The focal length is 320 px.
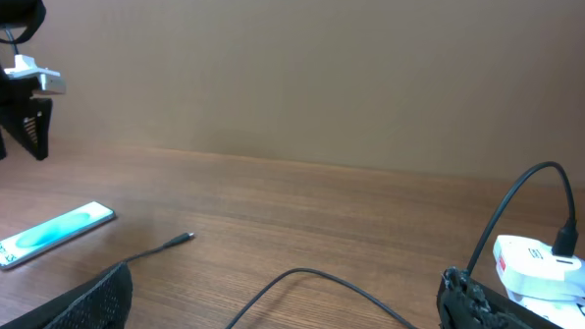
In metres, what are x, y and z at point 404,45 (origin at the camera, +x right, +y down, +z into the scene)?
(0.188, -0.199, 0.538)

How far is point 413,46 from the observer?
534 mm

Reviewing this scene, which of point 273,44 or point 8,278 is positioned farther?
point 273,44

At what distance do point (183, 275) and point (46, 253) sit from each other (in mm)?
198

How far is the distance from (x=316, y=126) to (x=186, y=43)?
31.7cm

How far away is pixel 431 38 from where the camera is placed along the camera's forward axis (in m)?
0.523

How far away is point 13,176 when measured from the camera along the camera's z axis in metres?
0.637

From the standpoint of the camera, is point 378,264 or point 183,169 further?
point 183,169

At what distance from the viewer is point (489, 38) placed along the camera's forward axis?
0.501 m

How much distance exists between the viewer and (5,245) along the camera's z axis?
1.367 ft

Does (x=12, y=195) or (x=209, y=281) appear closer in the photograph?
(x=209, y=281)

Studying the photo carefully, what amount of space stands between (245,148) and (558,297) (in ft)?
1.845

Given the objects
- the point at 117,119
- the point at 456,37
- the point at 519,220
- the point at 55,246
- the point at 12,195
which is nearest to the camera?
the point at 55,246

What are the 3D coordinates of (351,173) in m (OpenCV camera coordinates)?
(0.113, 0.017, 0.612)

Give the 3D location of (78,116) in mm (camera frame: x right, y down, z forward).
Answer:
(-569, -128, 827)

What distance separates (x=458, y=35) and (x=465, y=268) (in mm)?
360

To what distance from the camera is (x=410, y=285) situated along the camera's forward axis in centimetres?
34.7

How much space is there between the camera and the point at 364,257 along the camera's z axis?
15.35 inches

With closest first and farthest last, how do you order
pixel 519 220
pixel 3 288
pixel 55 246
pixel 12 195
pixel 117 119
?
pixel 3 288, pixel 55 246, pixel 519 220, pixel 12 195, pixel 117 119

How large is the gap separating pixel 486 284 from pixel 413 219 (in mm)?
131

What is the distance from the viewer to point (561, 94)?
1.652 ft

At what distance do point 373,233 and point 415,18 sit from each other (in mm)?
351

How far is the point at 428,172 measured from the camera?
1.997 feet
